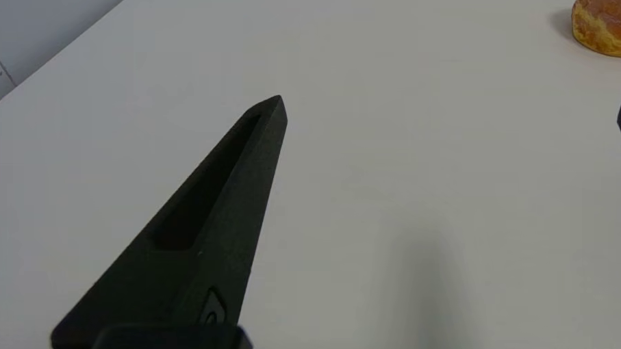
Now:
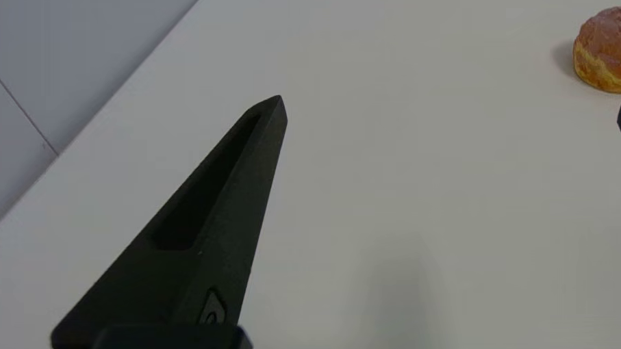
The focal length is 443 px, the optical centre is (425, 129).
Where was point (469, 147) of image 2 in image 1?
[464, 98]
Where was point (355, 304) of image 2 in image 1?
[338, 240]
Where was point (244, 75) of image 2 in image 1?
[228, 22]
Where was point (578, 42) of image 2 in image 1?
[578, 4]
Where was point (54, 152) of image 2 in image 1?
[11, 82]
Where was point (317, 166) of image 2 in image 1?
[302, 108]
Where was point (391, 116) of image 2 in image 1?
[383, 66]
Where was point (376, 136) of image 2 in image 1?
[366, 83]
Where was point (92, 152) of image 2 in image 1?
[55, 85]
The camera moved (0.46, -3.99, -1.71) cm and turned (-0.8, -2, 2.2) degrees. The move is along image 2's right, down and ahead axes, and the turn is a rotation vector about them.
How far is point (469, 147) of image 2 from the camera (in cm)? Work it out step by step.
Same point in image 1: (464, 98)
Lens distortion: small
Corrected for the turn = (464, 98) rotated by (0.8, 2, -2.2) degrees = (478, 90)
Shift in y = 90 - 147 = -57 px
Pixels from centre = 90 - 129 = -39 px
Depth = (focal length * move down - pixels from centre * move ahead) / shift = (443 * (-3.99) - (-39) * (-1.71)) / (-57) = (-1767.57 - 66.69) / (-57) = -1834.26 / (-57) = 32.2 cm
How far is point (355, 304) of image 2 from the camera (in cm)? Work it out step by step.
Same point in image 1: (338, 240)
Lens distortion: small
Corrected for the turn = (338, 240) rotated by (0.8, 2, -2.2) degrees = (358, 236)
Shift in y = 236 - 304 = -68 px
Pixels from centre = 236 - 129 = 107 px
Depth = (focal length * move down - pixels from centre * move ahead) / shift = (443 * (-3.99) - 107 * (-1.71)) / (-68) = (-1767.57 - (-182.97)) / (-68) = -1584.6 / (-68) = 23.3 cm
